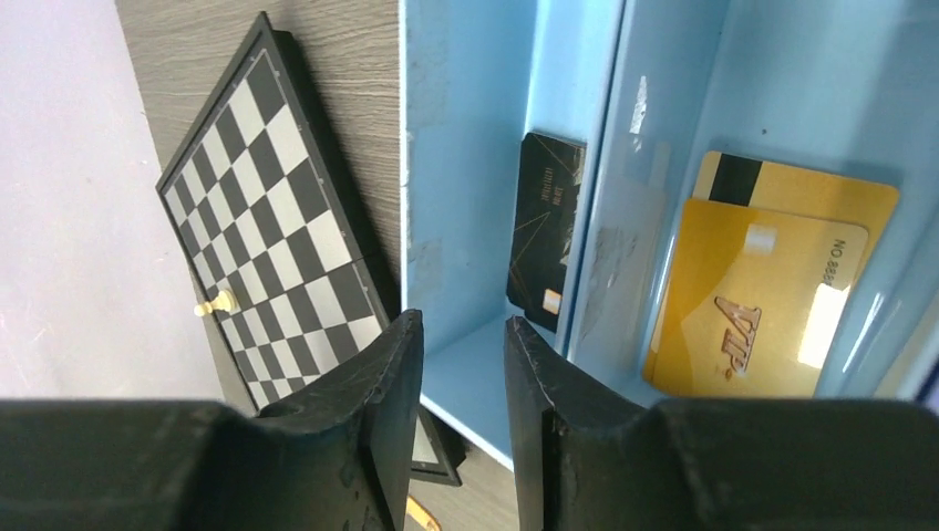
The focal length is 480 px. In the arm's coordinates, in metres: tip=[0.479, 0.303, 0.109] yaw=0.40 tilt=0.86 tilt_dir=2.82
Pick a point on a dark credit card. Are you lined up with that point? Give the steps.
Dark credit card: at (545, 227)
Going straight down, the gripper lands at: (590, 256)
Gap right in the picture ~ -0.024 m
Gap up in the picture ~ 0.008 m
Picture right, in the arm's axes = (cos(yaw), sin(yaw)) = (cos(0.40), sin(0.40)) = (0.921, 0.389)
Picture up, in the arm's axes = (-sin(yaw), cos(yaw)) = (-0.389, 0.921)
Move = gap right * picture right + gap up * picture up = -0.024 * (0.921, 0.389) + 0.008 * (-0.389, 0.921) = (-0.025, -0.002) m
Goal = tip + move = (0.479, 0.303) + (-0.025, -0.002) = (0.454, 0.301) m
Distance to move = sqrt((-0.025)**2 + (-0.002)**2) = 0.025 m
Lined up (within 0.02 m)? 0.025 >= 0.02, so no
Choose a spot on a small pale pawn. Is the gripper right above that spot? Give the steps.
Small pale pawn: at (214, 302)
Going straight down, the gripper lands at: (590, 256)
Gap right in the picture ~ -0.364 m
Gap up in the picture ~ -0.125 m
Picture right, in the arm's axes = (cos(yaw), sin(yaw)) = (cos(0.40), sin(0.40)) = (0.921, 0.389)
Picture up, in the arm's axes = (-sin(yaw), cos(yaw)) = (-0.389, 0.921)
Move = gap right * picture right + gap up * picture up = -0.364 * (0.921, 0.389) + (-0.125) * (-0.389, 0.921) = (-0.287, -0.257) m
Goal = tip + move = (0.479, 0.303) + (-0.287, -0.257) = (0.192, 0.046) m
Distance to move = sqrt((-0.287)**2 + (-0.257)**2) = 0.385 m
Lined up (within 0.02 m)? 0.385 >= 0.02, so no
